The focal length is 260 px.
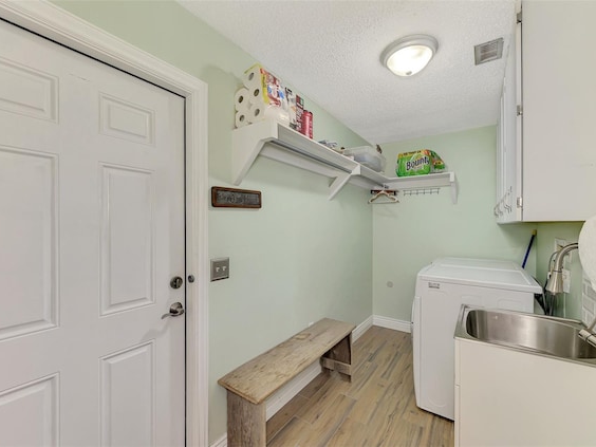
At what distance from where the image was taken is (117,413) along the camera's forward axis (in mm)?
1155

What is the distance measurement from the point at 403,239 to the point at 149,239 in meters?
2.98

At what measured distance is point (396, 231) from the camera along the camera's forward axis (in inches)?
136

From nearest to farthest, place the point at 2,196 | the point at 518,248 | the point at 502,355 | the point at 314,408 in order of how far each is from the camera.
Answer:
1. the point at 2,196
2. the point at 502,355
3. the point at 314,408
4. the point at 518,248

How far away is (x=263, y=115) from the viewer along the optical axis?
1465 mm

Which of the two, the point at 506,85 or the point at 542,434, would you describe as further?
the point at 506,85

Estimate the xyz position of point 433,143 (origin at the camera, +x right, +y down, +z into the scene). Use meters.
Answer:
(1.63, -0.97, 3.23)

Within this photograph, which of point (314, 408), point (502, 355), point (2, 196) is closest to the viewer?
point (2, 196)

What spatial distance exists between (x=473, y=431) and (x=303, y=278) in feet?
4.53

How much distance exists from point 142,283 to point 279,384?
0.91 meters

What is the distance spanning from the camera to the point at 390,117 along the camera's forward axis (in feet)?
8.87

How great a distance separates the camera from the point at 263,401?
53.2 inches

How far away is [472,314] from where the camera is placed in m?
1.47

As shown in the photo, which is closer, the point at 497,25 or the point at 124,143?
the point at 124,143

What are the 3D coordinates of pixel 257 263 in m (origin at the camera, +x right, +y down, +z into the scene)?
(-0.27, 0.27, 1.76)

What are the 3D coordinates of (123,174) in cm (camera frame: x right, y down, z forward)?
(-78, -22, 116)

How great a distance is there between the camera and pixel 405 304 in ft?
11.0

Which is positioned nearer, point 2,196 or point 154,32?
point 2,196

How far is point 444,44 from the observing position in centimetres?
160

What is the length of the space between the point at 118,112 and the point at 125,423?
4.56ft

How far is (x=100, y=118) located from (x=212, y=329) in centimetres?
115

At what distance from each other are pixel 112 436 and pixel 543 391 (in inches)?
68.0

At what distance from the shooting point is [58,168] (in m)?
0.98
